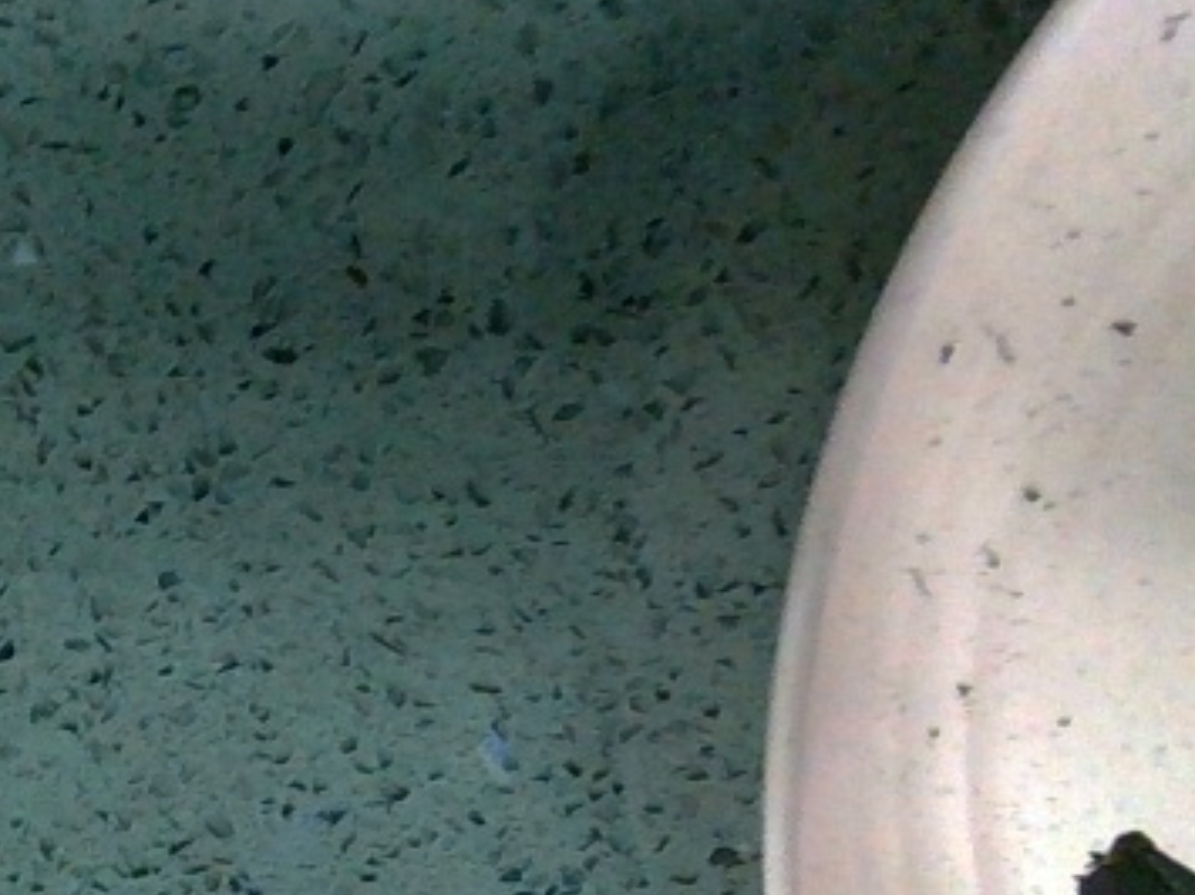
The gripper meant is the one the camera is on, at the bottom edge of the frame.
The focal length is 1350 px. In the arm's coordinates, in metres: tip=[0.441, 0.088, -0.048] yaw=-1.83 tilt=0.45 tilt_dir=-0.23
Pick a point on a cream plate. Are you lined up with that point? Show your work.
Cream plate: pixel (1136, 566)
Spot straight below the gripper: (481, 772)
Offset right in the picture ≈ 0.068 m
Offset up in the picture ≈ 0.024 m
Picture right, in the arm's axes = (cos(yaw), sin(yaw)) = (cos(-1.83), sin(-1.83)) = (-0.256, -0.967)
Picture up, in the arm's axes = (-sin(yaw), cos(yaw)) = (0.967, -0.256)
Move = offset right × picture right + offset up × picture up = 0.068 × (-0.256, -0.967) + 0.024 × (0.967, -0.256) = (0.006, -0.072) m
Target = tip + move = (0.441, 0.088) + (0.006, -0.072) = (0.447, 0.016) m
Distance to move = √(0.006² + (-0.072)²) = 0.072 m
Lined up (within 0.02 m)? 0.072 ≥ 0.02, so no
